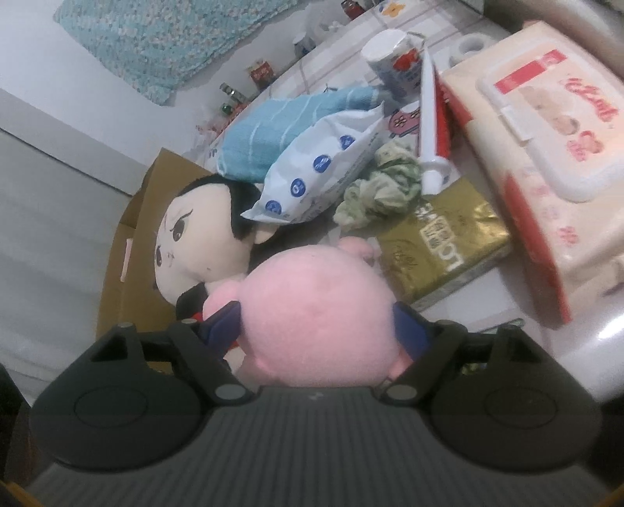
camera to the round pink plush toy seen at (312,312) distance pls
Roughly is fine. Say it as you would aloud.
Eleven centimetres.

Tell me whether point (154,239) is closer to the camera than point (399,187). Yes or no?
No.

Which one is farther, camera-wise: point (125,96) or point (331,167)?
Point (125,96).

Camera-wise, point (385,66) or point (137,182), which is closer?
Point (385,66).

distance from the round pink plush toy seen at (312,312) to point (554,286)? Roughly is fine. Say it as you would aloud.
Eleven centimetres.

